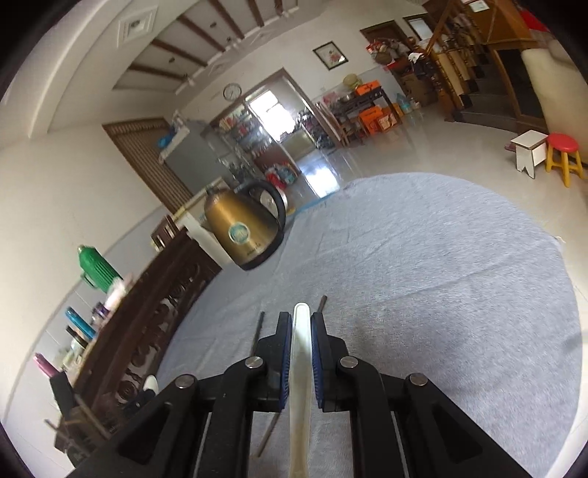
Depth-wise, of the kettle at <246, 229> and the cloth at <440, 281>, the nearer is the cloth.
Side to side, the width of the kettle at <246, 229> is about 19.2 centimeters.
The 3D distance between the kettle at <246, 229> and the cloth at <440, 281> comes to 42.8 centimeters.
